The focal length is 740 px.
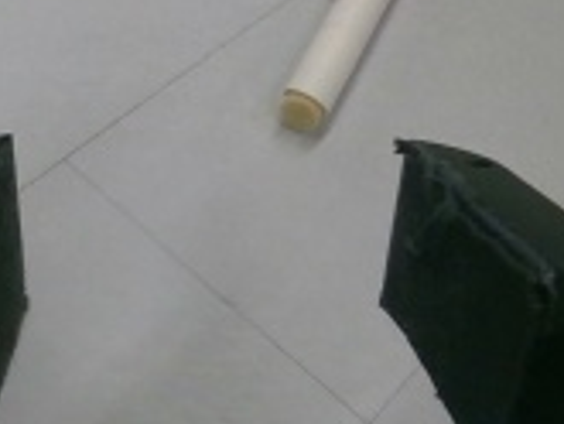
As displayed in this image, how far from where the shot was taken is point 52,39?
19.6 cm

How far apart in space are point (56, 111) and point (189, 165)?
0.037 m

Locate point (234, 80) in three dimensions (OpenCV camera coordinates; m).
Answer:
(-0.013, -0.034, 0.198)

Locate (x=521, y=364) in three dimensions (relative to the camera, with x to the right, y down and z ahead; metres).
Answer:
(0.026, 0.017, 0.085)

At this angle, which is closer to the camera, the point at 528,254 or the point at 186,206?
the point at 528,254

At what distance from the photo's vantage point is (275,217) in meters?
0.175

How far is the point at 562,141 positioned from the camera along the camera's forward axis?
204mm

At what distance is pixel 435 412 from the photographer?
15.5cm

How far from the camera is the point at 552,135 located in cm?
20.5

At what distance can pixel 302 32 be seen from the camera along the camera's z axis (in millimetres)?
213

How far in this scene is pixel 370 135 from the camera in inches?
7.66

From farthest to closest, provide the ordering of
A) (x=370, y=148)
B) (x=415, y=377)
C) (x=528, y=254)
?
(x=370, y=148), (x=415, y=377), (x=528, y=254)

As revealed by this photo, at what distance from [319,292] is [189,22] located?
0.089 m

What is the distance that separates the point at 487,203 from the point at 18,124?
123mm

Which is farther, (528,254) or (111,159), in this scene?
(111,159)

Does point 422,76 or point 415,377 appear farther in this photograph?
point 422,76

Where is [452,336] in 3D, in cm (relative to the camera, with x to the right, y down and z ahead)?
(2.2, 1.6, 10.0)

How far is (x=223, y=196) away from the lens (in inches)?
6.94

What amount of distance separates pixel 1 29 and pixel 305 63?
3.23 inches

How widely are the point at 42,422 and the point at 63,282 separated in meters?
0.032

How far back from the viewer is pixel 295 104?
7.29 inches

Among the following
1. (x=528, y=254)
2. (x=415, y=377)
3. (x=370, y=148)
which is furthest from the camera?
(x=370, y=148)
